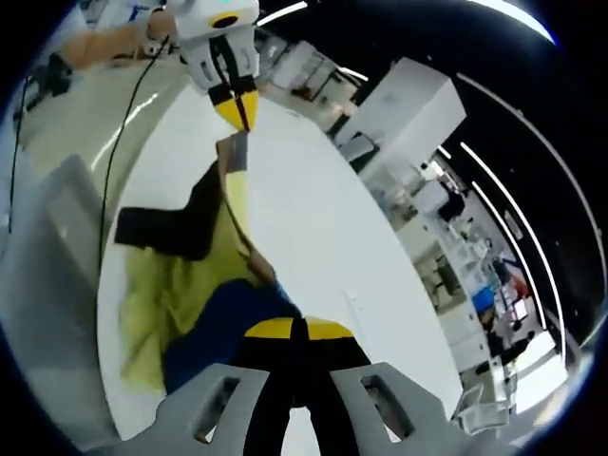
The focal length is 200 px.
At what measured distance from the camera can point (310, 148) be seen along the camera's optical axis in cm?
113.2

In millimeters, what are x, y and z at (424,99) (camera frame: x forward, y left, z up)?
(1969, -1721, 1801)

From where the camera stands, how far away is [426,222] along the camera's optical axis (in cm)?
200.8

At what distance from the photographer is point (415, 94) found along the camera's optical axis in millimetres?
2065

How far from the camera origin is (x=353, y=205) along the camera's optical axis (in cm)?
94.2

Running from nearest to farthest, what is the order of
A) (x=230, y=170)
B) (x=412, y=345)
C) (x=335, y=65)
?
(x=230, y=170), (x=412, y=345), (x=335, y=65)

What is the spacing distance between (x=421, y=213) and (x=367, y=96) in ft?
7.312

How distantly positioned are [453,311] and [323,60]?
23.546ft

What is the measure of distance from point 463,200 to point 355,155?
3.272 m

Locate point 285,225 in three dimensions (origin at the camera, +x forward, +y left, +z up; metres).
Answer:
(0.568, 0.041, 0.009)

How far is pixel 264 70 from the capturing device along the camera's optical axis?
470.9cm

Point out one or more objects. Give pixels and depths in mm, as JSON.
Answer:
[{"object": "white table", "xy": [323, 228], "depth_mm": 670}]

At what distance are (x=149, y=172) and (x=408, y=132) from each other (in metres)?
2.970

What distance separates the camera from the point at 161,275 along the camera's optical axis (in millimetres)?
282

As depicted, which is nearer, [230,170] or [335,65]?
[230,170]

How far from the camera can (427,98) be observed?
192.1cm

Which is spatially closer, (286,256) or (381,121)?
(286,256)

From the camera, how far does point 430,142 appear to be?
8.346 ft
